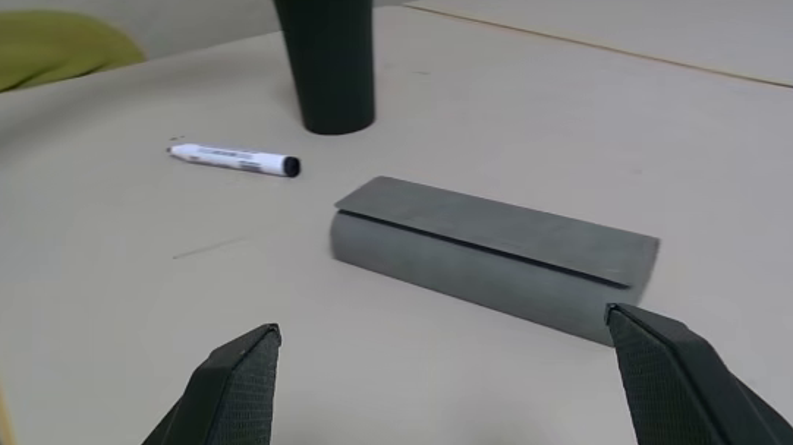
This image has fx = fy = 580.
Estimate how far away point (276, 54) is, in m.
0.615
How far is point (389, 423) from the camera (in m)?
0.218
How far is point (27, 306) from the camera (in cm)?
28.2
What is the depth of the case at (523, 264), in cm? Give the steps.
Physical span ≈ 14.5 cm
Endpoints: (334, 217), (643, 294)
Apparent span = √((643 - 334)² + (294 - 217)²) = 318 px
Depth = focal length × physical span / apparent span = 580 × 14.5 / 318 = 26.4 cm
